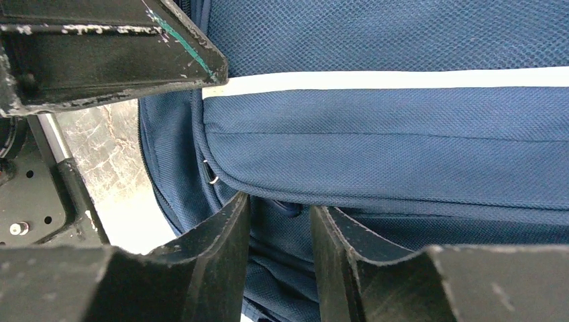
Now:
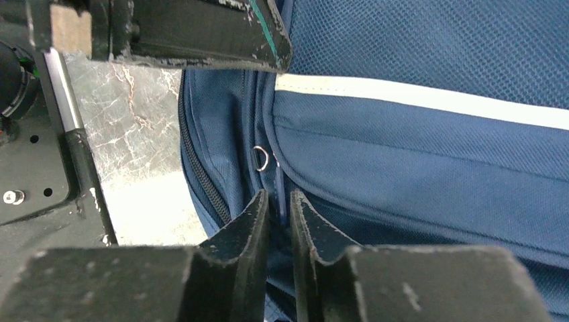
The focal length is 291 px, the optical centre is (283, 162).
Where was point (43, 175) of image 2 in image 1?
[41, 205]
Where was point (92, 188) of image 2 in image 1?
[87, 211]
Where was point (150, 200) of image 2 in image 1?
[140, 214]
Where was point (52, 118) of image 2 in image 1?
[43, 152]
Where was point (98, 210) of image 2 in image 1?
[95, 230]
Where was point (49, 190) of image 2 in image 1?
[49, 218]
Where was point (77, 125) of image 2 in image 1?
[66, 155]
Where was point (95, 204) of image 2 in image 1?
[92, 225]
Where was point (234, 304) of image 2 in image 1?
on the gripper
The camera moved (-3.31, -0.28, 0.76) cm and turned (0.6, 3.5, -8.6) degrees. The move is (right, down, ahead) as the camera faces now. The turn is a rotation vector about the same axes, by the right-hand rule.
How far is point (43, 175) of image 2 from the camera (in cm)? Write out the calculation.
In image 1: (41, 205)
Lens distortion: small
Without the rotation = (41, 205) rotated by (-0.6, -3.5, 8.6) degrees = (5, 170)
Parallax in x = 5 - 43 = -38 px
Pixels from centre = 5 - 283 = -278 px
Depth = (focal length × move right - pixels from centre × move ahead) / parallax = (291 × (-3.31) - (-278) × 0.76) / (-38) = (-963.21 - (-211.28)) / (-38) = -751.93 / (-38) = 19.8 cm
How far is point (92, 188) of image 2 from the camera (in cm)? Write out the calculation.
In image 1: (87, 211)
Lens distortion: small
Without the rotation = (87, 211) rotated by (-0.6, -3.5, 8.6) degrees = (54, 184)
Parallax in x = 54 - 92 = -38 px
Pixels from centre = 54 - 283 = -229 px
Depth = (focal length × move right - pixels from centre × move ahead) / parallax = (291 × (-3.31) - (-229) × 0.76) / (-38) = (-963.21 - (-174.04)) / (-38) = -789.17 / (-38) = 20.8 cm
